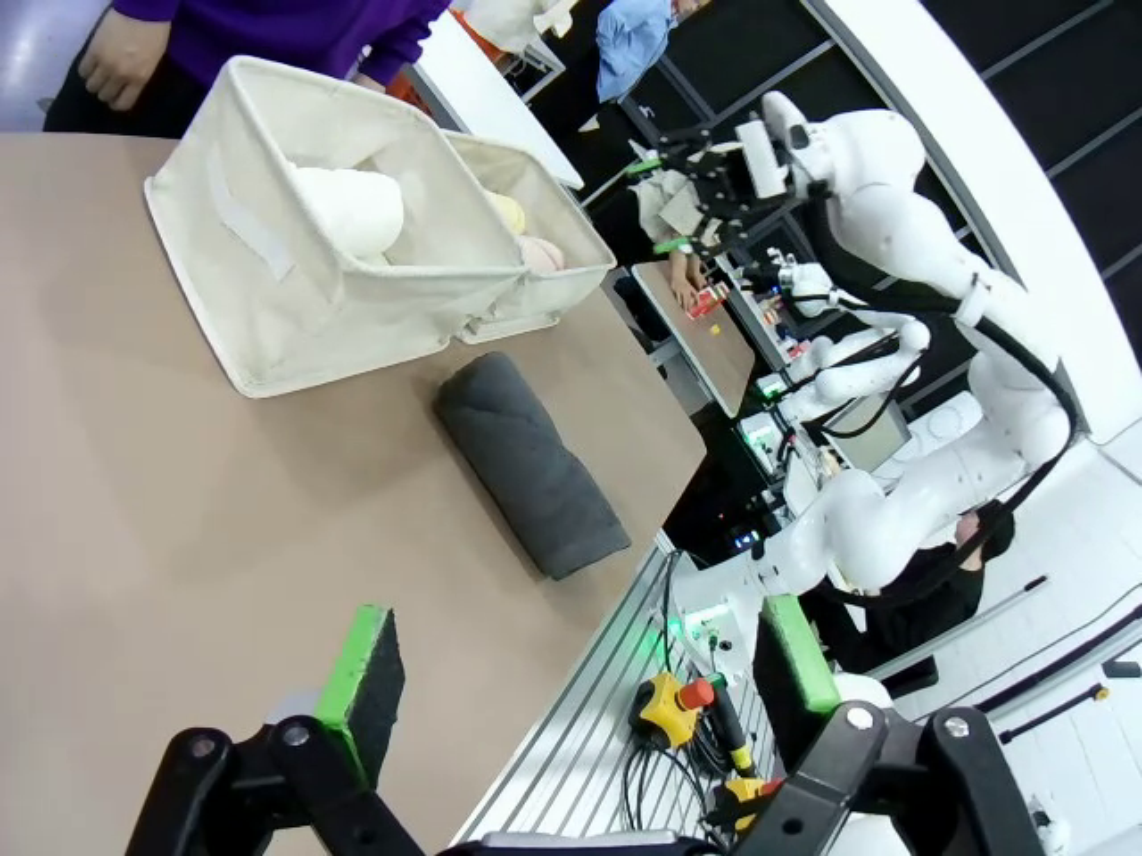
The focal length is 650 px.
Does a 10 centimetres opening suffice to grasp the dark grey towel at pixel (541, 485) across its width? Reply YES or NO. YES
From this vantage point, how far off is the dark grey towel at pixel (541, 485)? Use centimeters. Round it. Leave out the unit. 55
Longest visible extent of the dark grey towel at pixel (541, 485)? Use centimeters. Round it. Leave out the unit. 20
